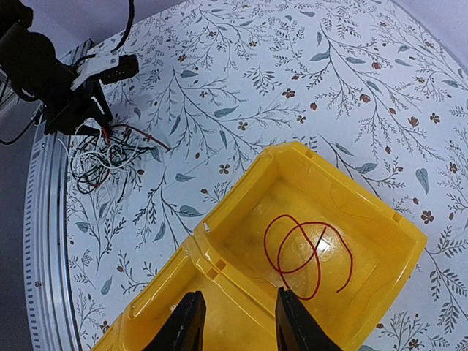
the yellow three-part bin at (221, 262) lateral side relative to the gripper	Left
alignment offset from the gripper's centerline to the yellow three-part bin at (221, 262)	1.1 centimeters to the left and 5.0 centimeters down
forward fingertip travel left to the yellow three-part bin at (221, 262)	7.2 centimeters
